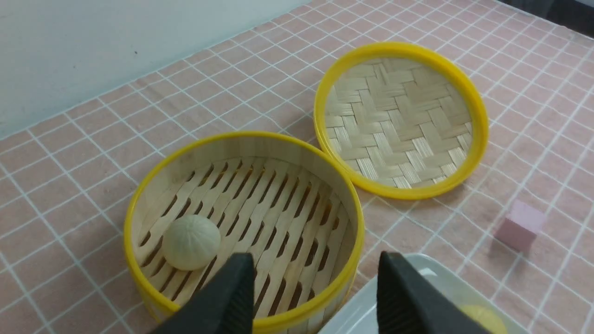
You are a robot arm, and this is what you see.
1. Estimate how far from the lens the spot at (66,304) is.
1) 37.8 centimetres
2) 17.9 centimetres
3) 8.5 centimetres
4) 79.7 centimetres
1) 37.8 centimetres
2. Which is more close to camera, the spot at (306,116) or the spot at (209,272)?
1) the spot at (306,116)
2) the spot at (209,272)
2) the spot at (209,272)
3. Distance of the spot at (394,247) from the lens?
1) 25.3 centimetres
2) 80.8 centimetres
3) 14.2 centimetres
4) 45.2 centimetres
4) 45.2 centimetres
4. How far does the spot at (519,263) lie from the point of view of this shot?
1) 93.6 centimetres
2) 45.5 centimetres
2) 45.5 centimetres
5. Find the distance between the spot at (450,79) and the camera.
1) 56.5 centimetres
2) 107.3 centimetres
3) 29.8 centimetres
1) 56.5 centimetres
6. Is the separation between the spot at (44,212) and the camera under 89 centimetres?
1) No
2) Yes
2) Yes
7. Work out how far the spot at (209,272) is from the spot at (394,247).
1) 10.2 centimetres
2) 19.7 centimetres
3) 38.1 centimetres
4) 73.6 centimetres
2) 19.7 centimetres
